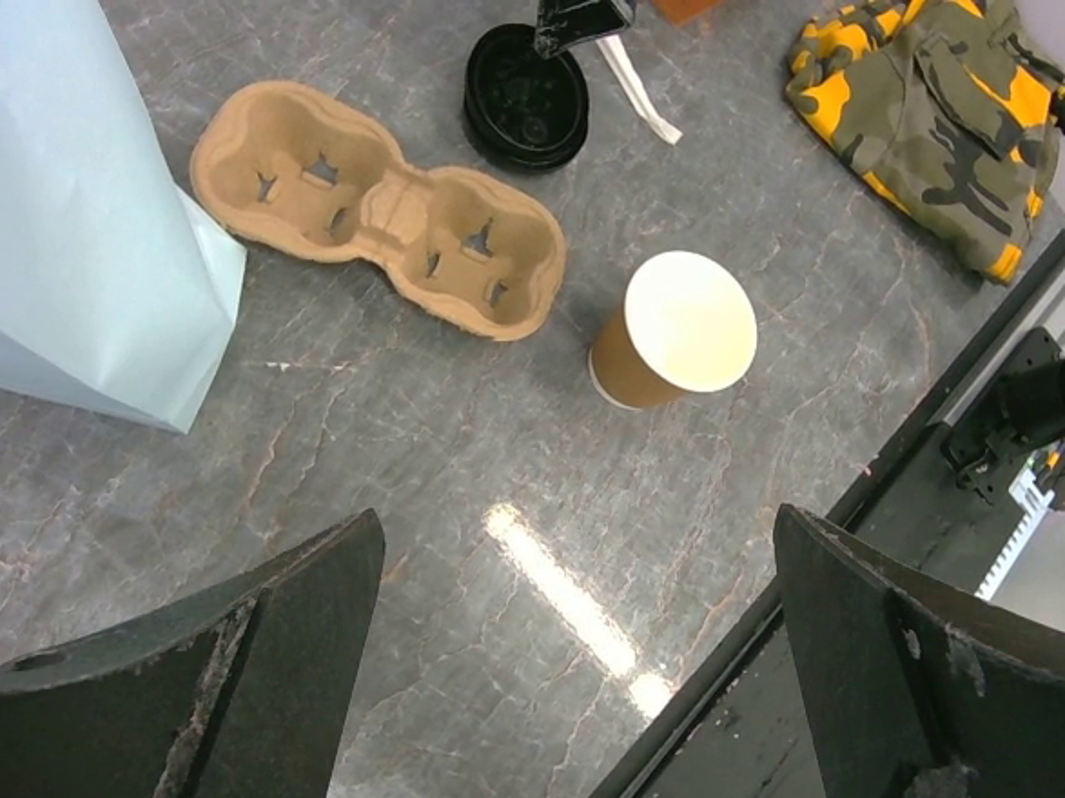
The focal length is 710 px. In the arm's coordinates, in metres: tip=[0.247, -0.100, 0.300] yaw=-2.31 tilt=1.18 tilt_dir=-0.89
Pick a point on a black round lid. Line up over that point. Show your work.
Black round lid: at (527, 100)
Going straight down, the gripper lands at: (414, 597)
Offset right in the image: about 0.057 m
Offset up in the image: about 0.346 m
Image right, in the arm's axes = (cos(yaw), sin(yaw)) = (cos(-2.31), sin(-2.31)) = (-0.674, -0.739)
Image up, in the arm's axes = (-sin(yaw), cos(yaw)) = (0.739, -0.674)
Move = offset right * image right + offset up * image up = 0.057 * (-0.674, -0.739) + 0.346 * (0.739, -0.674) = (0.217, -0.275) m
New position = tip + move = (0.247, -0.100) + (0.217, -0.275) = (0.464, -0.375) m
Distance to move = sqrt(0.217^2 + (-0.275)^2) = 0.350 m
Already lined up (within 0.02 m)? 0.350 >= 0.02, so no
